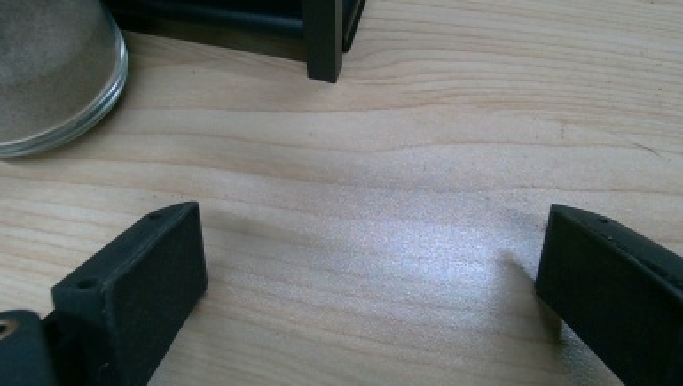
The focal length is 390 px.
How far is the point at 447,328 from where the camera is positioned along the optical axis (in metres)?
0.135

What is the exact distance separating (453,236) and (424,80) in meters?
0.082

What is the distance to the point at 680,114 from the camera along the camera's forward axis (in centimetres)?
18.3

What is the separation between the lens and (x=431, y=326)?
0.443 feet

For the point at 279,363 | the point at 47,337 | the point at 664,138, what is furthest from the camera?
the point at 664,138

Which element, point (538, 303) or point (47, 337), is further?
point (538, 303)

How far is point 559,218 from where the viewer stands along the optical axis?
0.096 metres

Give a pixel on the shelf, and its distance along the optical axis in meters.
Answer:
(323, 30), 0.160 meters

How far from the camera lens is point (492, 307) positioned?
0.139 meters

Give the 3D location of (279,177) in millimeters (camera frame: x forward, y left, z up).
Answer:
(161, 26, 6)

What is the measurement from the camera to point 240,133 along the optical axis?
171 mm

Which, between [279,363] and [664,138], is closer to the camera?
[279,363]

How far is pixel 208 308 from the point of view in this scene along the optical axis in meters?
0.136

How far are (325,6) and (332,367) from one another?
133mm

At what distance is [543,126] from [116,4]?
0.209 meters

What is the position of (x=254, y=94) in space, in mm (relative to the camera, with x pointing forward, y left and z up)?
(182, 41, 47)

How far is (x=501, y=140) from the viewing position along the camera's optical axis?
0.174m

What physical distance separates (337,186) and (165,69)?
0.107 m
